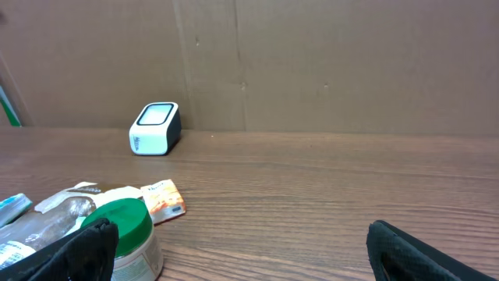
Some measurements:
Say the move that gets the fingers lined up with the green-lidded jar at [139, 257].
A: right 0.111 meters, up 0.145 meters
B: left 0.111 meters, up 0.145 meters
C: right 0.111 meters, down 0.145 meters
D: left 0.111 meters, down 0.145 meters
D: left 0.111 meters, down 0.145 meters
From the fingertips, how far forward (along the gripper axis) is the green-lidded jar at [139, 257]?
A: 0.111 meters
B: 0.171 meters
A: 0.111 meters
